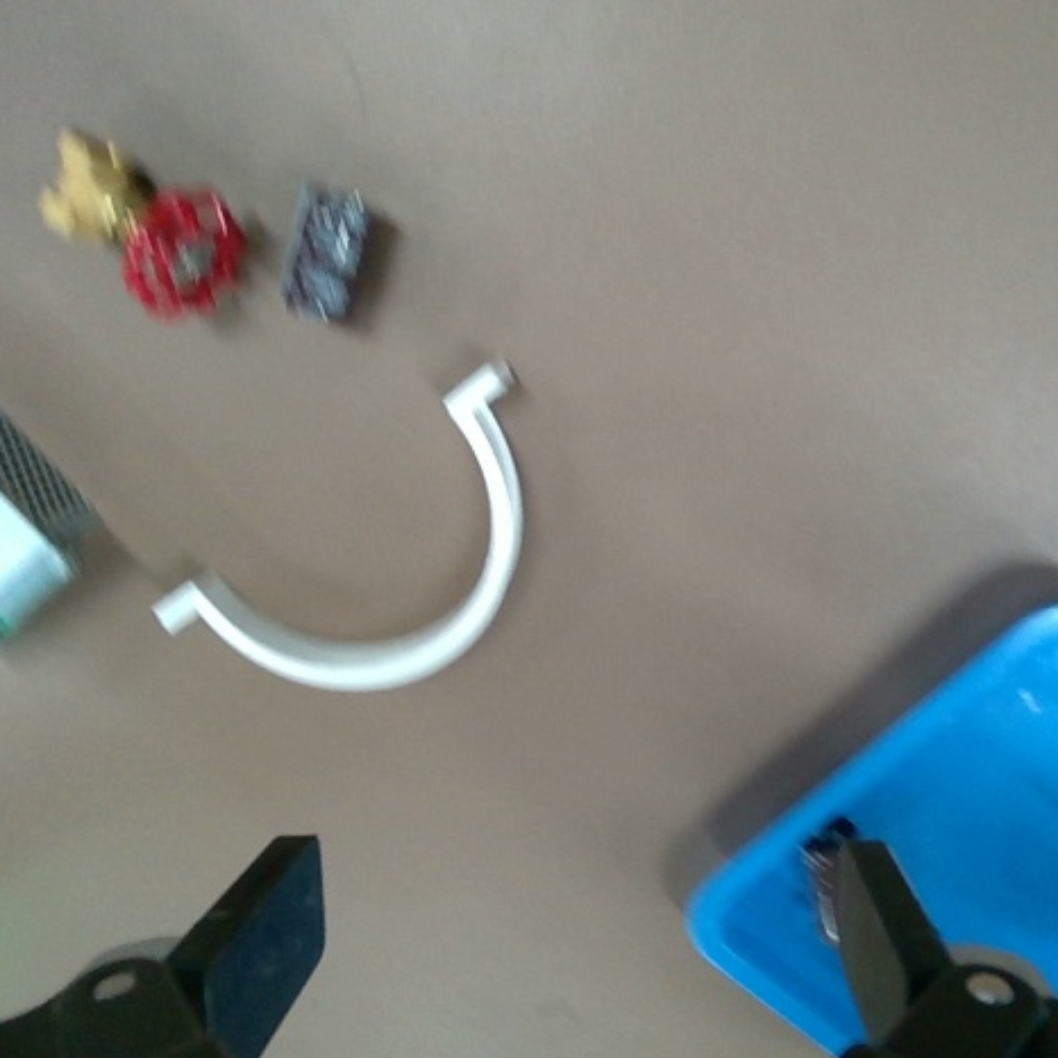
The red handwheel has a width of 5 cm.
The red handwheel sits 33 cm from the camera.
